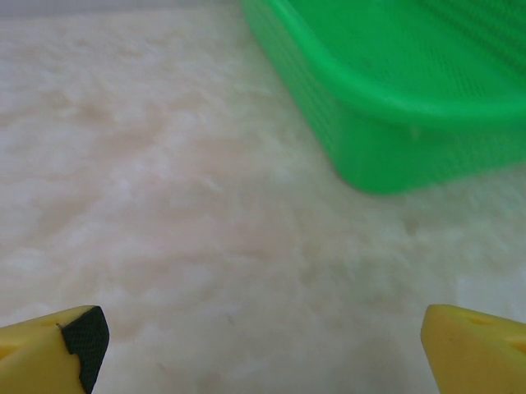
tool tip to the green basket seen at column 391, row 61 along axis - 29.0 cm
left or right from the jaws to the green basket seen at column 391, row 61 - right
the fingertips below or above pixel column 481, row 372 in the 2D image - above
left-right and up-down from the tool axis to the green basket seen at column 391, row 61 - 13.3 cm to the right / 5.8 cm up
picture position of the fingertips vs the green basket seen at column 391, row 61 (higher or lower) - lower
